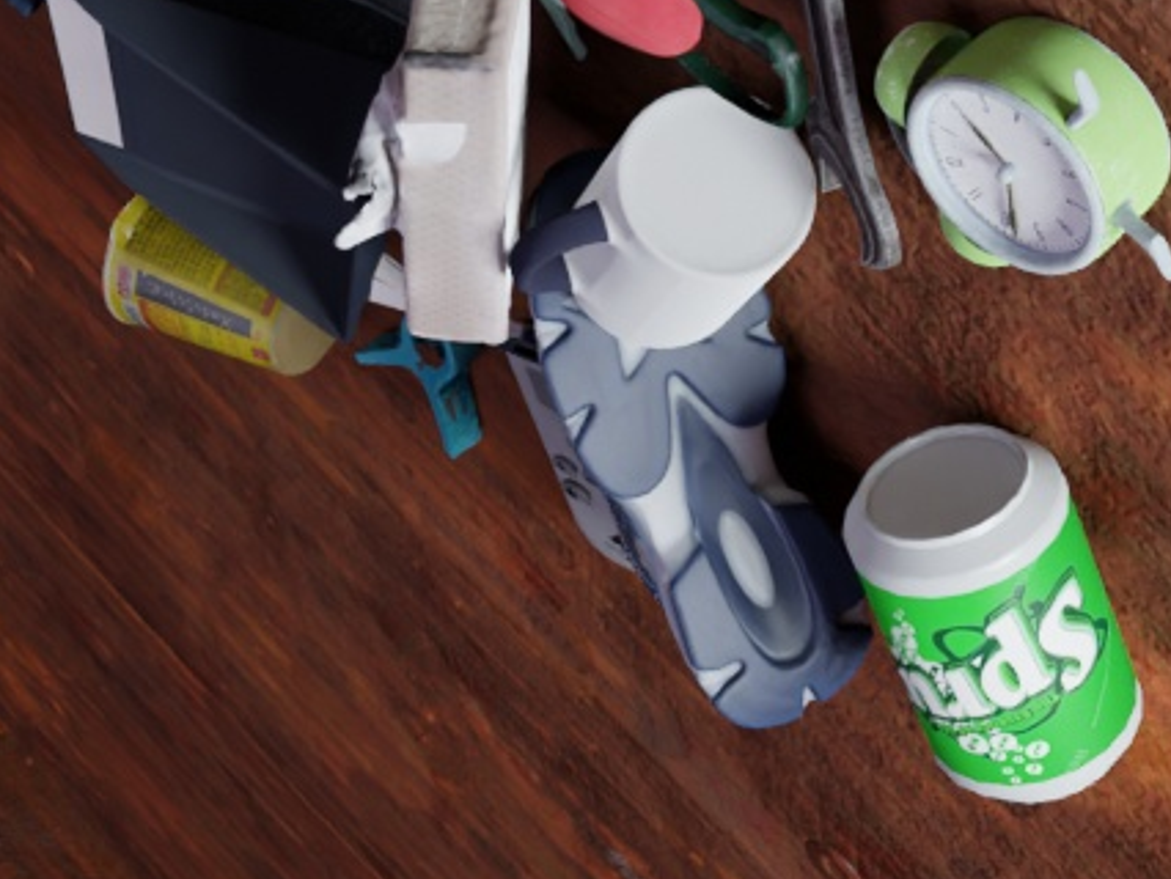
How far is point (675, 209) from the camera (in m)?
0.95
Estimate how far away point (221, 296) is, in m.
1.36
